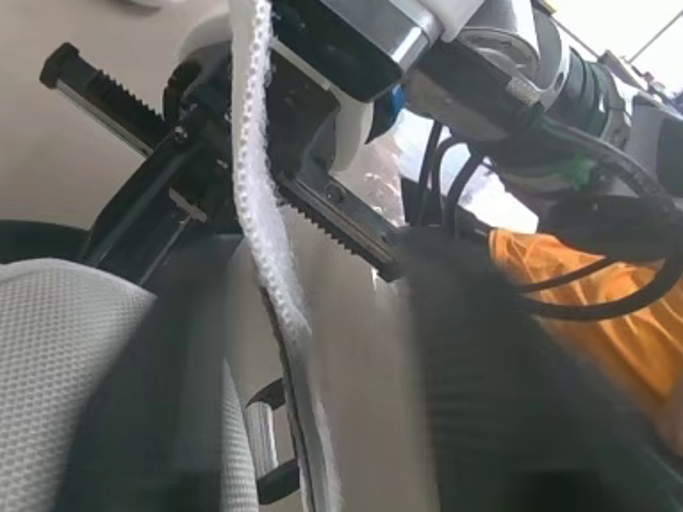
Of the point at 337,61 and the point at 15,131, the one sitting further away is the point at 15,131.
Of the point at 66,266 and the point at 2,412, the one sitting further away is the point at 66,266.
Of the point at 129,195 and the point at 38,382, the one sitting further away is the point at 129,195.
